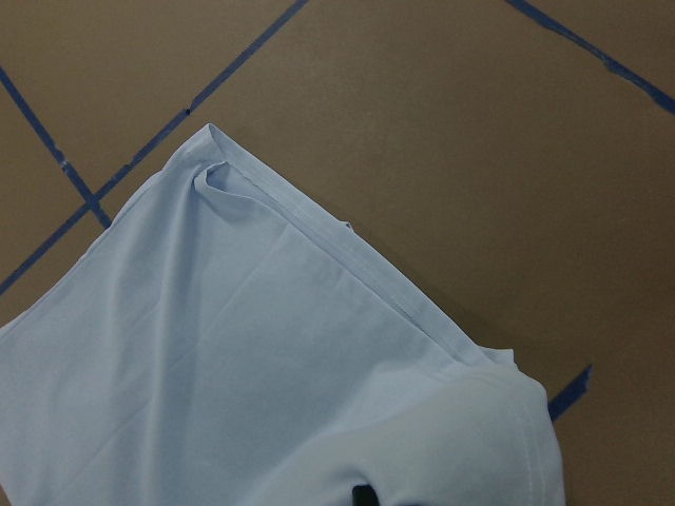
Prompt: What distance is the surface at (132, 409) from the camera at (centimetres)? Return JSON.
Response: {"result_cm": 40.2}

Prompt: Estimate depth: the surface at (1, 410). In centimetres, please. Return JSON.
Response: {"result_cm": 43.4}

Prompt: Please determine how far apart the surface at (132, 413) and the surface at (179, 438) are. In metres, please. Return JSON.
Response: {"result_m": 0.049}

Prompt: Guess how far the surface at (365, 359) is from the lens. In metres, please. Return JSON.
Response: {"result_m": 0.363}

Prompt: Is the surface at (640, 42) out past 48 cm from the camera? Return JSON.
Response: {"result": false}

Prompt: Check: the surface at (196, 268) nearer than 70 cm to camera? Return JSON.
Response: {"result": true}

